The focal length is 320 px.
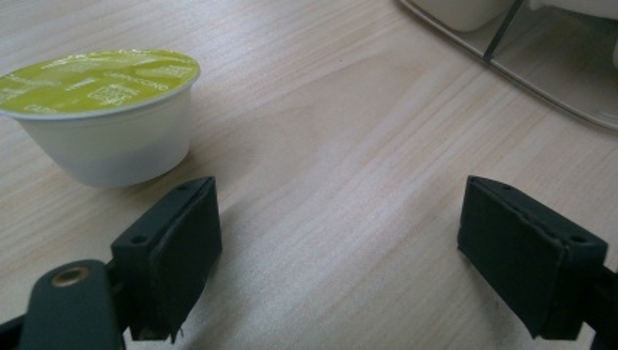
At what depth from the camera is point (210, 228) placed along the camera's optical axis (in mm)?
85

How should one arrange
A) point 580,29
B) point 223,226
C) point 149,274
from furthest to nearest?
1. point 580,29
2. point 223,226
3. point 149,274

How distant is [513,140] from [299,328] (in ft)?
0.357

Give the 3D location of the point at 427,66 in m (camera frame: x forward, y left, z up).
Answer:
(0.145, -0.055, 0.050)

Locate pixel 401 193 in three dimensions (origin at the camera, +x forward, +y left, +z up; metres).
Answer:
(0.115, -0.034, -0.007)

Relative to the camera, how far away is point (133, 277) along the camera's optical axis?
6.1cm

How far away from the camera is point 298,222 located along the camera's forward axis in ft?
0.361

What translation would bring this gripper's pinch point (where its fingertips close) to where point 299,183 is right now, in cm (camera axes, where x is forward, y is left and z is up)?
(0.4, 1.3, 0.5)

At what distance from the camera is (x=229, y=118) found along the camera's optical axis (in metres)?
0.131

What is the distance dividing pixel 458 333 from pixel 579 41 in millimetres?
151

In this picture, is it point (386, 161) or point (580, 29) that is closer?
point (386, 161)

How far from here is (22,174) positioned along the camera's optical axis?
0.389ft

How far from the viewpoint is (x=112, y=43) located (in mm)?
152

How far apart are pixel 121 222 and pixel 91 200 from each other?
0.016 metres

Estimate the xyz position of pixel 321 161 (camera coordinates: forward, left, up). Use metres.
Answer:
(0.122, -0.005, 0.005)

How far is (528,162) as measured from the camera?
0.399 feet

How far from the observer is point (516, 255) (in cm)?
7.1

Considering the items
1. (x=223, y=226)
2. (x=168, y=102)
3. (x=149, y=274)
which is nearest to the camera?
(x=149, y=274)

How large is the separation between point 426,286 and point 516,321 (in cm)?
2.8

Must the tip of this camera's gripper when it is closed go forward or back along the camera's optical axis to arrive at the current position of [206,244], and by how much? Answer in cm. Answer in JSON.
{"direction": "back", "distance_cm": 3.1}

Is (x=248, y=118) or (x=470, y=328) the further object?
(x=248, y=118)

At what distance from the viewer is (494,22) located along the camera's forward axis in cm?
15.0

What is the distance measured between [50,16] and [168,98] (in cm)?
13.4

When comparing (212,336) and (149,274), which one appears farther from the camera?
(212,336)

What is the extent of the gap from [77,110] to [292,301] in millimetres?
79

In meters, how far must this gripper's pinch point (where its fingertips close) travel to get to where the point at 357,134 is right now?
0.029

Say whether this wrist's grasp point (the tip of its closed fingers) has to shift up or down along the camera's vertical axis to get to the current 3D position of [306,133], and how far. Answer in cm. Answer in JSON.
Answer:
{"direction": "up", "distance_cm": 2.4}
